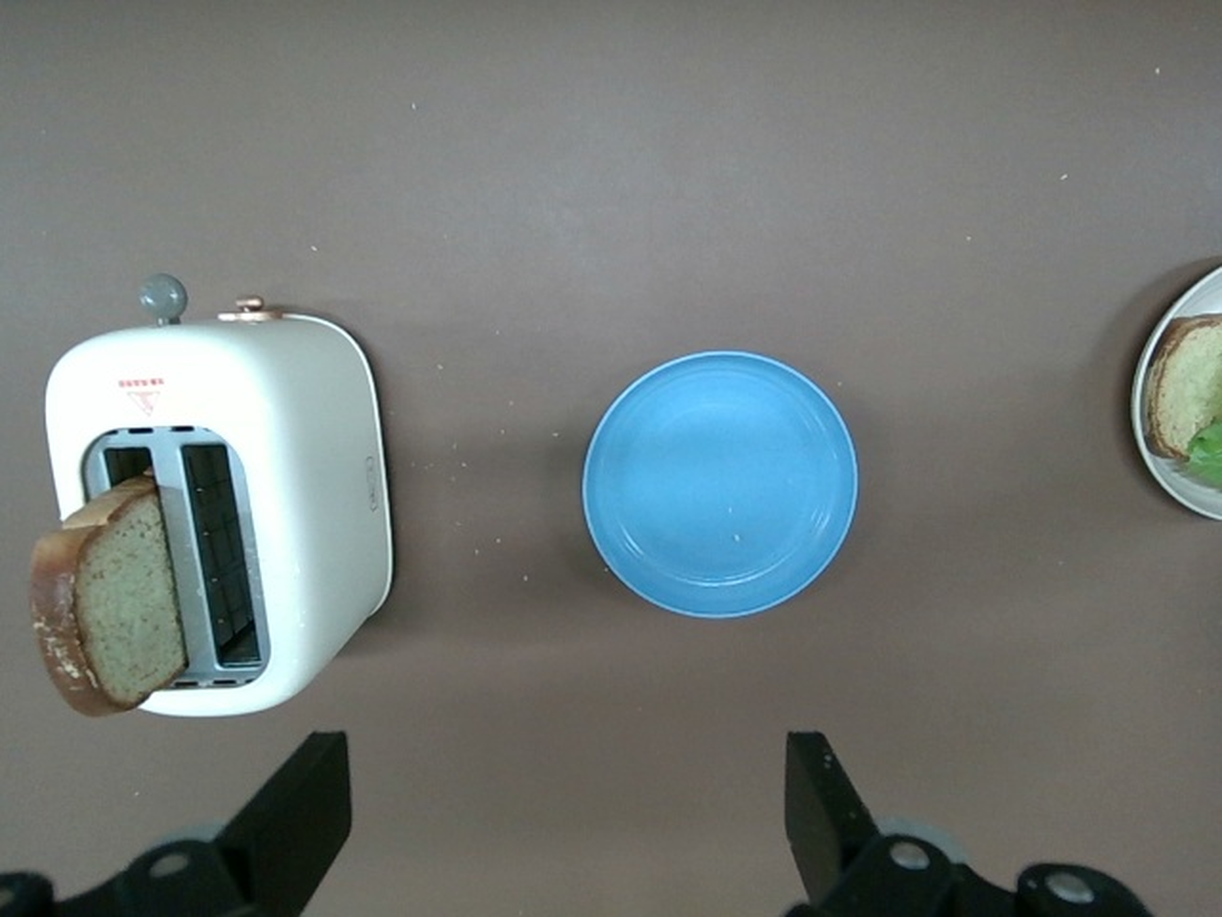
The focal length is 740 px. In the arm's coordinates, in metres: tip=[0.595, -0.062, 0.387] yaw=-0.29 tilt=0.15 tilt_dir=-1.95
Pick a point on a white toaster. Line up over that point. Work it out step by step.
White toaster: at (285, 476)
Where the gripper would land: (609, 427)
Gap right in the picture ~ -0.172 m
Gap up in the picture ~ 0.001 m
Picture right, in the arm's axes = (cos(yaw), sin(yaw)) = (cos(-0.29), sin(-0.29)) = (0.958, -0.286)
Picture up, in the arm's axes = (-sin(yaw), cos(yaw)) = (0.286, 0.958)
Move = gap right * picture right + gap up * picture up = -0.172 * (0.958, -0.286) + 0.001 * (0.286, 0.958) = (-0.164, 0.050) m
Target = tip + move = (0.595, -0.062) + (-0.164, 0.050) = (0.431, -0.012) m
Distance to move = sqrt((-0.164)**2 + 0.050**2) = 0.171 m
Already lined up (within 0.02 m)? 0.171 >= 0.02, so no
